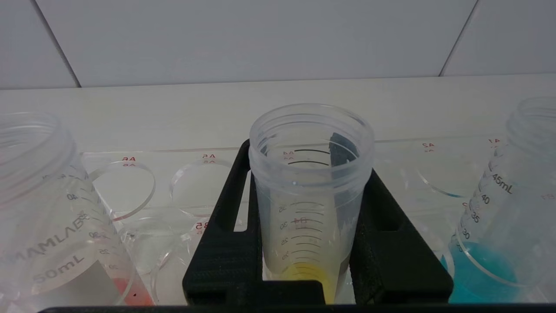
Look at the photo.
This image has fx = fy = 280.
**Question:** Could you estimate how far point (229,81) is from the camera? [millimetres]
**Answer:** Around 346mm

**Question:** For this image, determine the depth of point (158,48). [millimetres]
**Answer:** Around 313mm

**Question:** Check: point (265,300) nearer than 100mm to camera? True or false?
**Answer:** True

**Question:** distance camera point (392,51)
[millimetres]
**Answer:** Around 331mm

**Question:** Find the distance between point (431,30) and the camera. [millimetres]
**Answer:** Around 316mm

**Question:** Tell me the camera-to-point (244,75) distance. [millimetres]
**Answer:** Around 342mm

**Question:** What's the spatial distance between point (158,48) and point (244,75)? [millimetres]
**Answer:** Around 100mm

